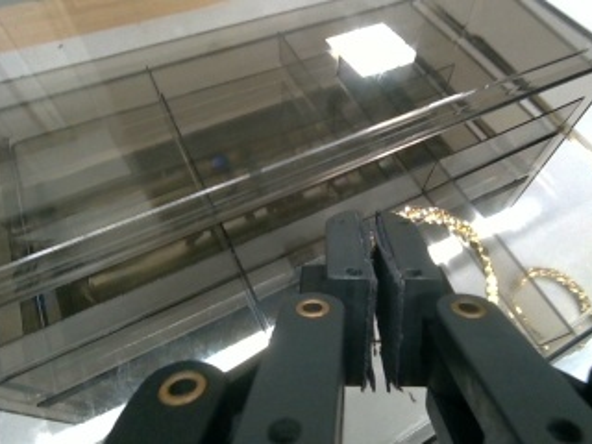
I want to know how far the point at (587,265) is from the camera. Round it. roughly 8 inches
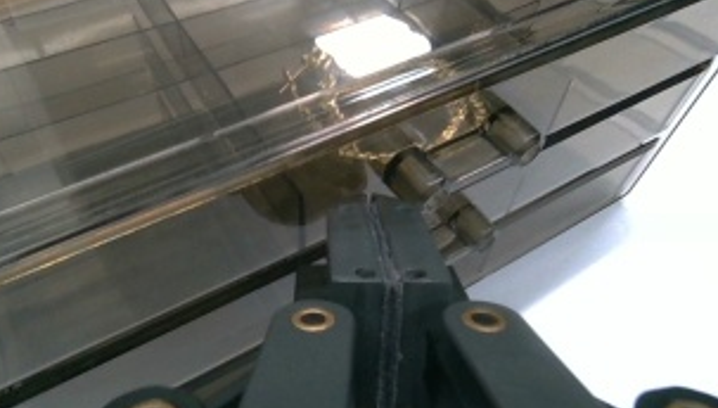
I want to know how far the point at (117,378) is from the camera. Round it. roughly 3 inches
